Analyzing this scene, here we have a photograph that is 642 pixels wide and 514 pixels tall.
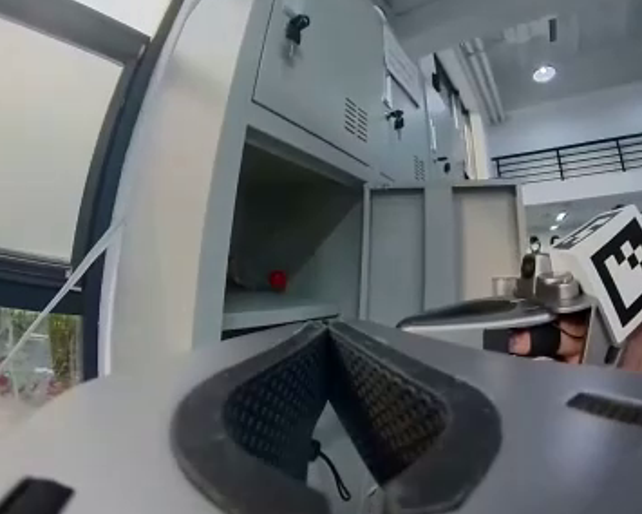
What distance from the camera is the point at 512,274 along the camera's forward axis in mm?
390

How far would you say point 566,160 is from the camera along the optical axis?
16.116 ft

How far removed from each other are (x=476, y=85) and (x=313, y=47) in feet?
21.63

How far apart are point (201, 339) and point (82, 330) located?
2.453ft

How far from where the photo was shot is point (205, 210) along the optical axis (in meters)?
0.25

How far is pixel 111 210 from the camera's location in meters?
0.71

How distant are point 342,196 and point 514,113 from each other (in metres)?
7.72

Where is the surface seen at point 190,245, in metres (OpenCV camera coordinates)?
(-0.131, -0.008, 0.263)

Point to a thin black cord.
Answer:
[333,471]

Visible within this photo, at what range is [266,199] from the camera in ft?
2.20

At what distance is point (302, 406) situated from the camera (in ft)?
0.33

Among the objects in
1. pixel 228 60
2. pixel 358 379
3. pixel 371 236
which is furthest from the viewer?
pixel 371 236

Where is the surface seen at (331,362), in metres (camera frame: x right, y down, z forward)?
(0.004, 0.043, 0.111)

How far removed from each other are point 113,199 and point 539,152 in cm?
781.4

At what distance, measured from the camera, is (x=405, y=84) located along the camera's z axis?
0.62 metres

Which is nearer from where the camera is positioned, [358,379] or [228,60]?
[358,379]

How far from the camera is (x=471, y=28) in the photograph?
3.990ft

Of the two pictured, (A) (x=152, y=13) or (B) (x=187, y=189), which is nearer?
(B) (x=187, y=189)
